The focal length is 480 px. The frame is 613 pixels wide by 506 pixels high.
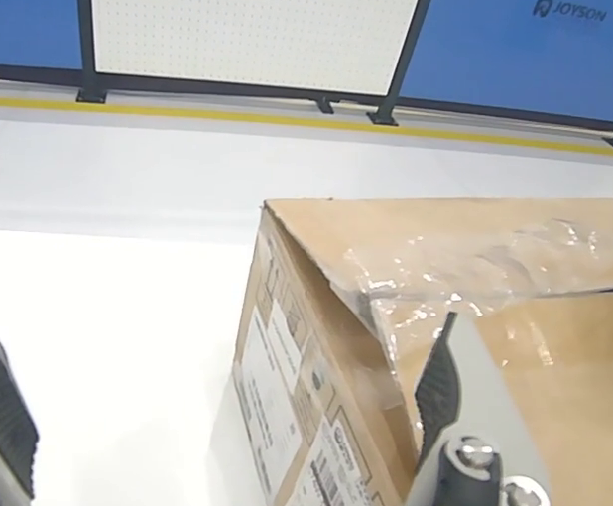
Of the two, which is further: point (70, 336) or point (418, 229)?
point (70, 336)

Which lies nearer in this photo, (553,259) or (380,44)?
(553,259)

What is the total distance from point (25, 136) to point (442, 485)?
7.231 feet

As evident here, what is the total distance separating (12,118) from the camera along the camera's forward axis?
1939mm

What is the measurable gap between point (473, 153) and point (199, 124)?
1.348 meters

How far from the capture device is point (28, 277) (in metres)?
0.410

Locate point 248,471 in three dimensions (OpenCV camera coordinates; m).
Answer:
(-0.039, 0.155, 0.322)

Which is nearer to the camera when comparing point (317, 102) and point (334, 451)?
point (334, 451)

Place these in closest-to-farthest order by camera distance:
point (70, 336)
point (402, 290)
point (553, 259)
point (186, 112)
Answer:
point (402, 290), point (553, 259), point (70, 336), point (186, 112)

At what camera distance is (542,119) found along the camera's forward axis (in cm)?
293.7

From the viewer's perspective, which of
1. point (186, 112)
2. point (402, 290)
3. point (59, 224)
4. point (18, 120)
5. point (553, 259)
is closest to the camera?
point (402, 290)

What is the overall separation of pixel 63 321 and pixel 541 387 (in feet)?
1.151

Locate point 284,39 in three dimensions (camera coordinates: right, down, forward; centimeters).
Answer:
(-10.8, -100.6, 233.0)

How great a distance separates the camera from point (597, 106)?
294.5 centimetres

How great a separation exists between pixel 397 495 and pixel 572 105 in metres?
3.196

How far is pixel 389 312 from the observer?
0.191 metres

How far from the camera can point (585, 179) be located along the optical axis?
260.0 centimetres

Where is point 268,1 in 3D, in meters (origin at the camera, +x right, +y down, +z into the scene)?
(-0.173, -1.128, 2.210)

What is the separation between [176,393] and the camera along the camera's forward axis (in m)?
0.357

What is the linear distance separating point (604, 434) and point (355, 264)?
0.384ft

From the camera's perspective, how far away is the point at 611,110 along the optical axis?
2.976 m

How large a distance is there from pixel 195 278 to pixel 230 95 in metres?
2.174

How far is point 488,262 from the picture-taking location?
25.8cm
